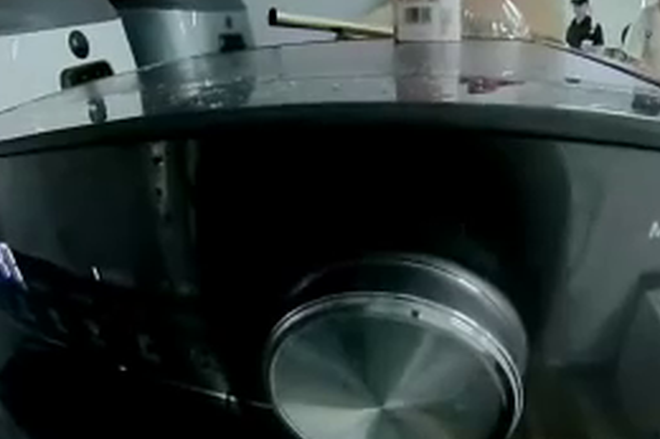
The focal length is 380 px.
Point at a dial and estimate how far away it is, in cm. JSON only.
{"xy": [394, 366], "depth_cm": 8.1}
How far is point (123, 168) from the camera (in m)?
0.098
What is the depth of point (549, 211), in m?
0.072
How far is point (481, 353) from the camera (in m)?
0.074
